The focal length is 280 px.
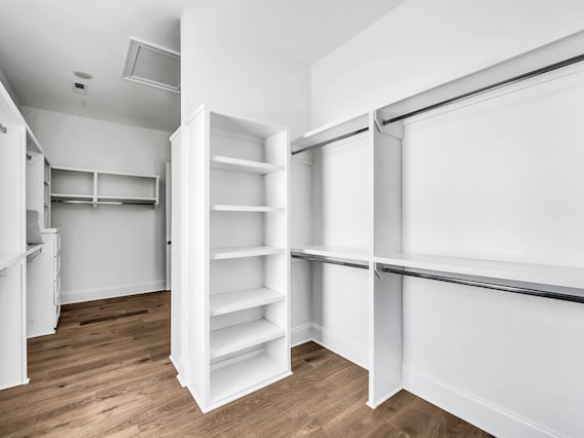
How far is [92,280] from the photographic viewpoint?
13.4 ft

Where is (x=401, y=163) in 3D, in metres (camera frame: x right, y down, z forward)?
(0.78, -0.39, 2.07)

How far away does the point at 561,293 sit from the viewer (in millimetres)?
1280

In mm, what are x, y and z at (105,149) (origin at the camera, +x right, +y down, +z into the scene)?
(-2850, -1056, 4211)

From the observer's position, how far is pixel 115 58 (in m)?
2.57

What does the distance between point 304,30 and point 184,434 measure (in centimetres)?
292

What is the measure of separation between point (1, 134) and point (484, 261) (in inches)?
126

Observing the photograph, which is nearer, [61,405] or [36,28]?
[61,405]

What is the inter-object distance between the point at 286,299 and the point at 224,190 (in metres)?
0.97

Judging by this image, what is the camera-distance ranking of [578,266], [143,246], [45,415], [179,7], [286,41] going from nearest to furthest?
[578,266], [45,415], [179,7], [286,41], [143,246]

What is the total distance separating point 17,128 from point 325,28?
2.43 metres

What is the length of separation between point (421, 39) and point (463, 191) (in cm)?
109

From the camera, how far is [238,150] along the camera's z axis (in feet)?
7.52

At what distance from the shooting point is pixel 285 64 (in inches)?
105

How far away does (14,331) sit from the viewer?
1.96 metres

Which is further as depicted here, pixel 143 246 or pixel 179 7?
pixel 143 246

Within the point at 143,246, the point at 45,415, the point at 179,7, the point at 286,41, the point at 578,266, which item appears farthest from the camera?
the point at 143,246

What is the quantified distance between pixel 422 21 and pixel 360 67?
532 millimetres

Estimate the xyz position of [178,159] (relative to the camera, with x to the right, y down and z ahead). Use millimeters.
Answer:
(-934, -483, 2290)

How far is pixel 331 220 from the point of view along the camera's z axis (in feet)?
8.53

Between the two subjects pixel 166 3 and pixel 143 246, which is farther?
pixel 143 246

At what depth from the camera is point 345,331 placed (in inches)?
97.6

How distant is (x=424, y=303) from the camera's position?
76.7 inches
